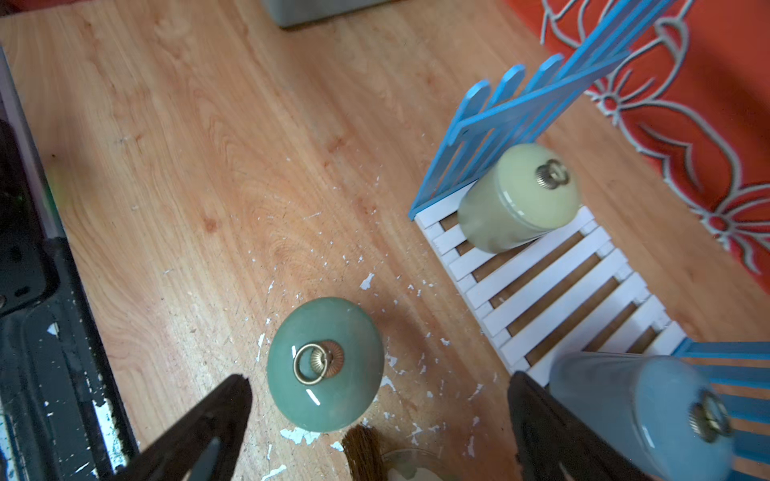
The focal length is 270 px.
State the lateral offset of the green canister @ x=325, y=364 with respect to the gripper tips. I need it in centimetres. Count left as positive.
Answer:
+3.4
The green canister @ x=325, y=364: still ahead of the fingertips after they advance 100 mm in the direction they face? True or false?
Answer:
False
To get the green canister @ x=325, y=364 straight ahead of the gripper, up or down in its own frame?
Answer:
down
